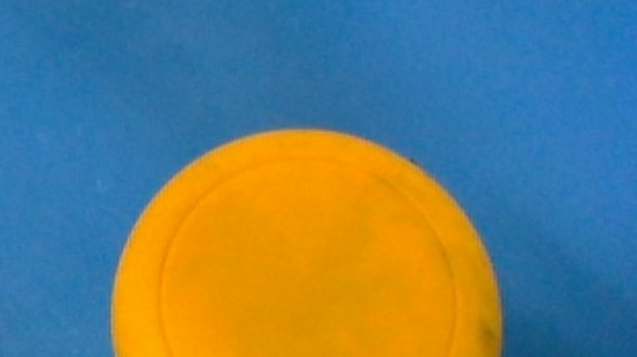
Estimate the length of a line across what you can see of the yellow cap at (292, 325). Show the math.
Real size ≈ 3.7 cm
Opposite edges: (114, 325), (500, 325)
Size in pixels = 500 - 114 = 386 px
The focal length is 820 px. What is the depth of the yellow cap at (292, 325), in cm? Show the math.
Depth = focal length · real size / size in pixels = 820 · 3.7 / 386 = 7.9 cm
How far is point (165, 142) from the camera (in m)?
0.17
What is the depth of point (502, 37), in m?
0.18
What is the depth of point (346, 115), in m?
0.17
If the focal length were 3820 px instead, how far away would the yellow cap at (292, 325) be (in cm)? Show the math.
Depth = focal length · real size / size in pixels = 3820 · 3.7 / 386 = 36.6 cm
